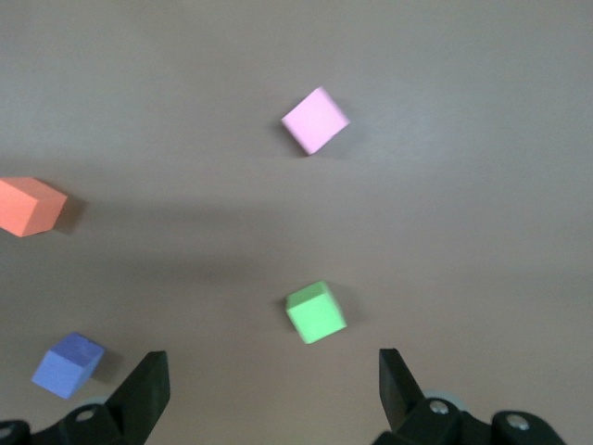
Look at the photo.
distance from camera to point (363, 230)? [mm] Leave out the unit.
Answer: 542
How far does the camera sit from point (317, 298)? [mm] Leave out the unit.
Answer: 497
how far is point (556, 394) from point (512, 180) in real life
[mm] Leave out the unit.
Answer: 365
How far off is point (406, 27) from whoever took this picture? [mm] Leave out the unit.
Answer: 495
I'd like the distance from the camera to point (171, 85). [mm] Leave out the unit.
Answer: 511
Can you measure point (171, 85) to point (506, 43)? [mm] Leave out the unit.
Answer: 476
